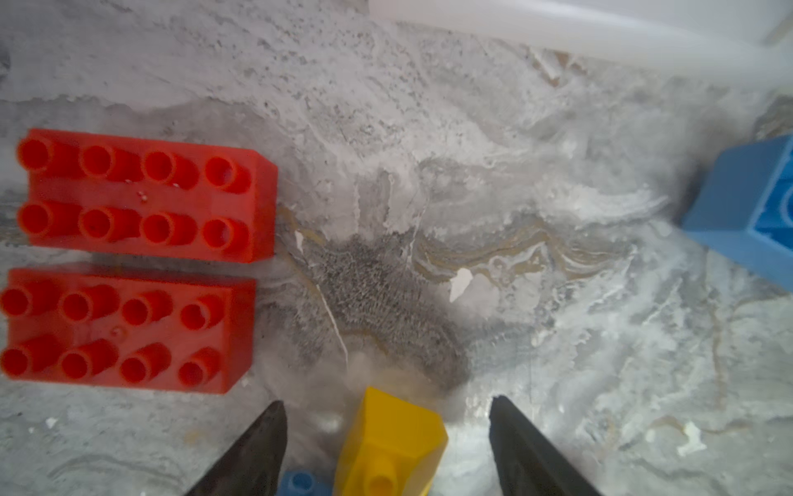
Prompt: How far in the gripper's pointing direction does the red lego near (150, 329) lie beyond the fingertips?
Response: 0.6 cm

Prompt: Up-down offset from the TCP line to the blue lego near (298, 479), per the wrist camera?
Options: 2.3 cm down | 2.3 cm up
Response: 2.3 cm down

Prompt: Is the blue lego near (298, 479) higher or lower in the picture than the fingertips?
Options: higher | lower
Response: lower

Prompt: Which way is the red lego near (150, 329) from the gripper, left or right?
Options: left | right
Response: left

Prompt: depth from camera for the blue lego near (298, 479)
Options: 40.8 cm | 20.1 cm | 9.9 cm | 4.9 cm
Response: 9.9 cm

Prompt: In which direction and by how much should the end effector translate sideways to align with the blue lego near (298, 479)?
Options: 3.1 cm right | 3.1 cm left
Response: 3.1 cm left

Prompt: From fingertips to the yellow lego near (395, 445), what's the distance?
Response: 1.2 cm

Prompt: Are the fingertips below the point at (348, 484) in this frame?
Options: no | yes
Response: no

